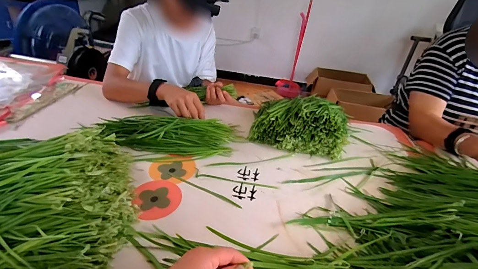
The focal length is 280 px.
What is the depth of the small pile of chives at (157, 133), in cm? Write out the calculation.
Opposite edges: (95, 124), (235, 133)
True size: about 34.0 cm
Size in the image = sqrt((235 - 95)^2 + (133 - 124)^2) = 140 px
Depth = focal length * true size / size in the image = 280 * 34.0 / 140 = 68.0 cm
